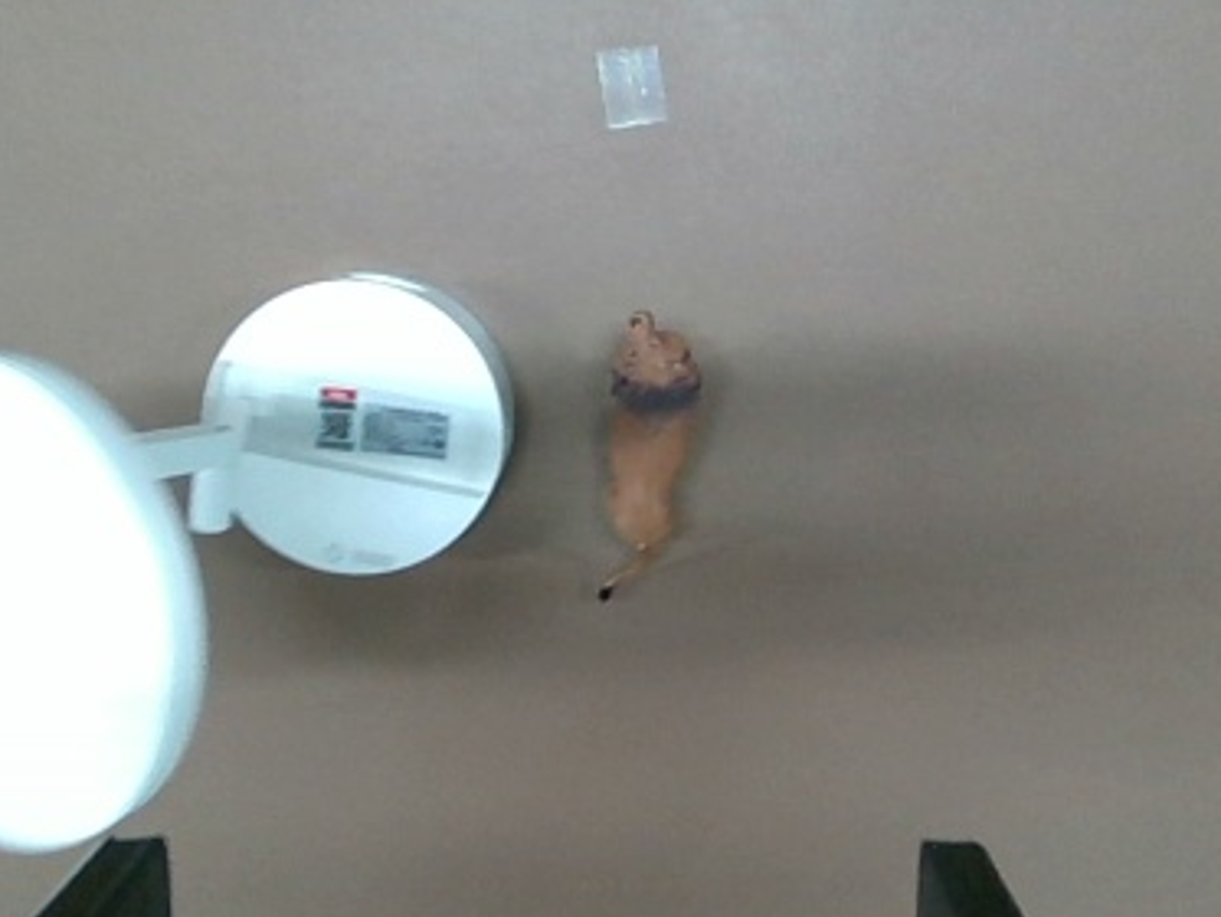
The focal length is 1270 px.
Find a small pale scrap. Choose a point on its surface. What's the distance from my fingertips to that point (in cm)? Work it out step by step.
Where the fingertips would meet: pixel (549, 870), depth ≈ 16.4 cm
Small pale scrap: pixel (626, 83), depth ≈ 49.7 cm
Ahead = object depth − fingertip depth = 49.7 − 16.4 = 33.3 cm
Right of the fingertips ≈ 0.9 cm
Down from the fingertips ≈ -18.3 cm
Distance = √(ahead² + right² + down²) = √(33.3² + 0.9² + (-18.3)²) = 38.0 cm
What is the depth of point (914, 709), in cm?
53.7
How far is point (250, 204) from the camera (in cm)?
50.8
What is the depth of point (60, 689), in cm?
28.3
